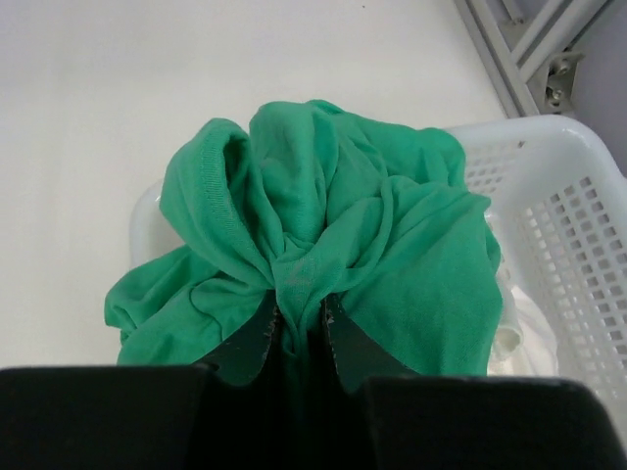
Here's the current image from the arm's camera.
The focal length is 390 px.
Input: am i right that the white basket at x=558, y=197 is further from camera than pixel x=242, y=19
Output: No.
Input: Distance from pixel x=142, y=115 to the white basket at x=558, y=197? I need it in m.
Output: 0.400 metres.
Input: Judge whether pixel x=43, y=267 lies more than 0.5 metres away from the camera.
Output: No.
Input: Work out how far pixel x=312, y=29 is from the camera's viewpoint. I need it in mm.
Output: 445 millimetres.
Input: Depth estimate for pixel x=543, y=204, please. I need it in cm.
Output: 33.0 centimetres.
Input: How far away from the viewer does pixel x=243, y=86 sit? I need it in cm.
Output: 41.4 centimetres.
